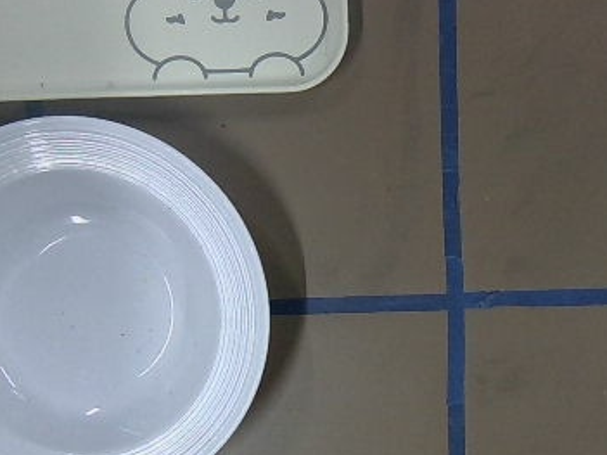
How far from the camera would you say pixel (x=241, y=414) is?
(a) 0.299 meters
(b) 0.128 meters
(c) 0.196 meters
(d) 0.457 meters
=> d
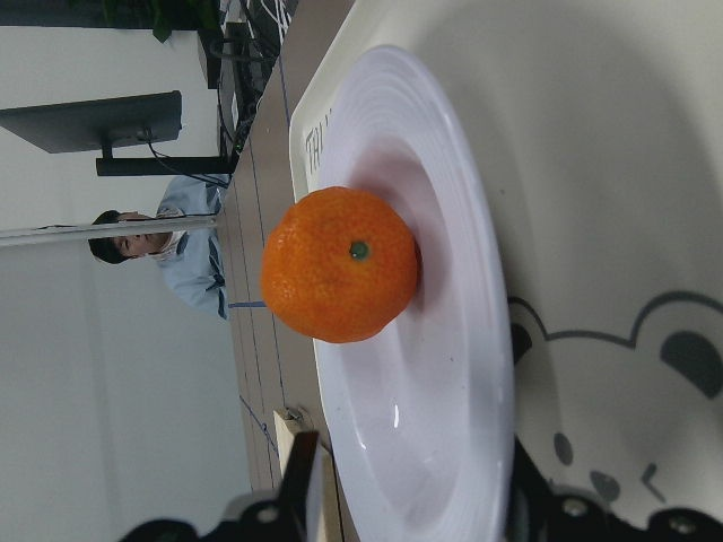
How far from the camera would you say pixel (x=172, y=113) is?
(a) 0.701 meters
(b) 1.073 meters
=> b
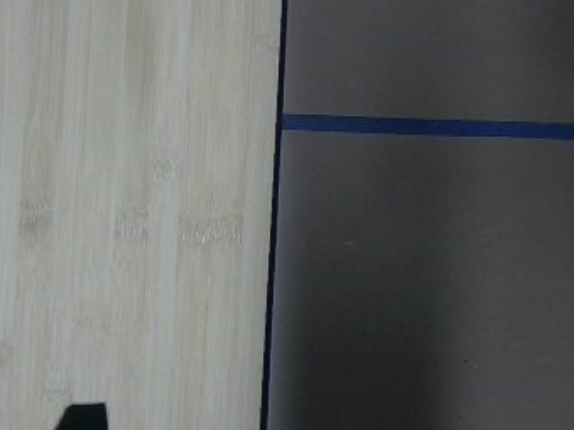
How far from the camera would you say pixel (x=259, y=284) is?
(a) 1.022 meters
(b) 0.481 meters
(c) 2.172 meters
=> b
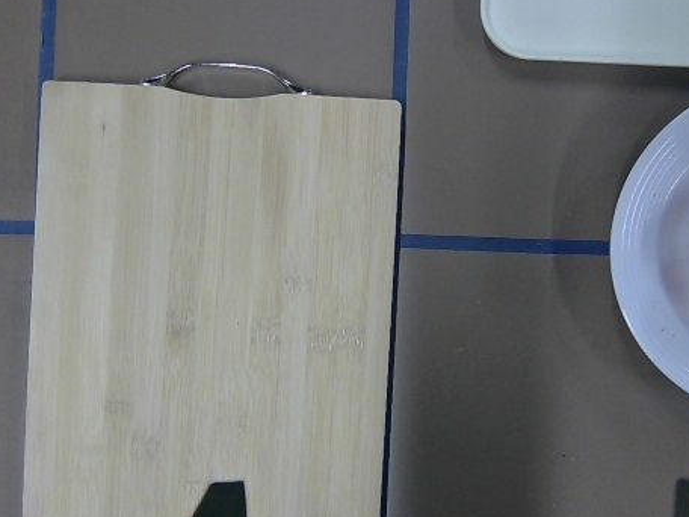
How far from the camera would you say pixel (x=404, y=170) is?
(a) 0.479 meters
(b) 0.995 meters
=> a
